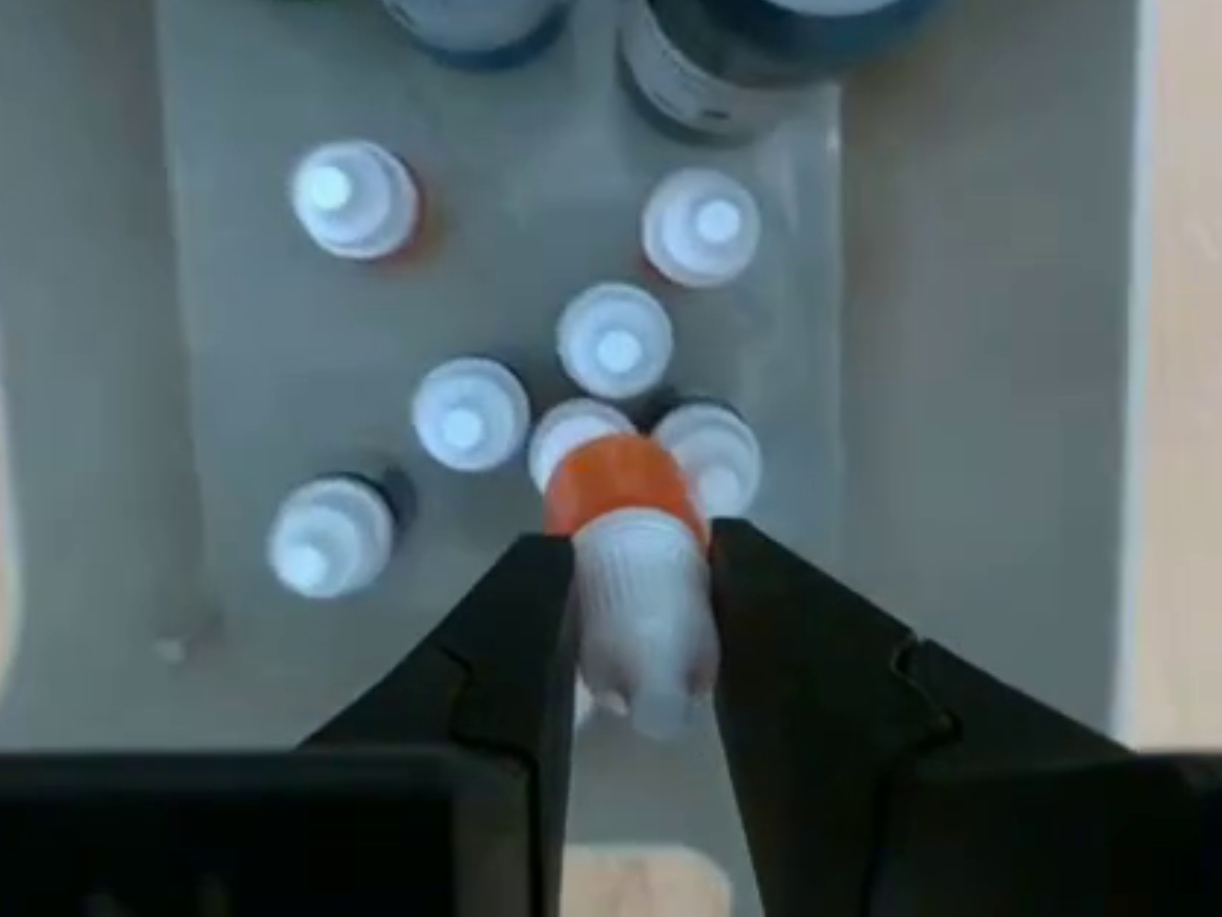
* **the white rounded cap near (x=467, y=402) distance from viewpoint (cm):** 13.7
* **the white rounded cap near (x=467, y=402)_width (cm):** 1.7
